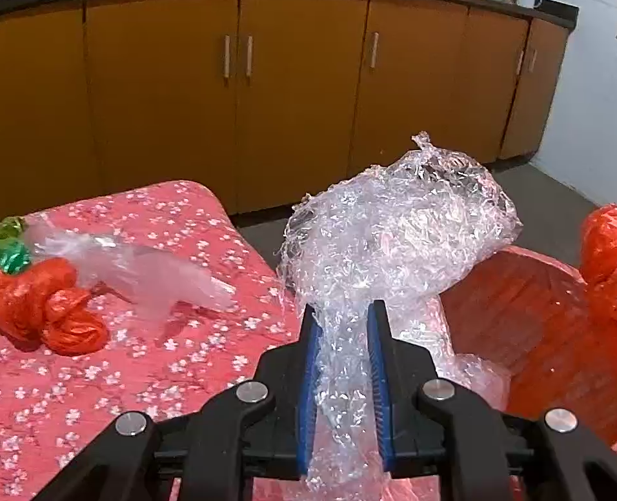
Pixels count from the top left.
Measured from the camera, the farther of the point at (357, 76) and the point at (583, 167) is the point at (583, 167).
Measured from the camera, the farther of the point at (335, 314) and the point at (255, 56) is the point at (255, 56).
Measured from the camera, the farther of the point at (49, 367) and the point at (614, 260) is the point at (49, 367).
The range from the camera to the point at (399, 12) is 39.7 in.
The direct distance between the point at (335, 314) and the point at (49, 367) works out to 10.1 in.
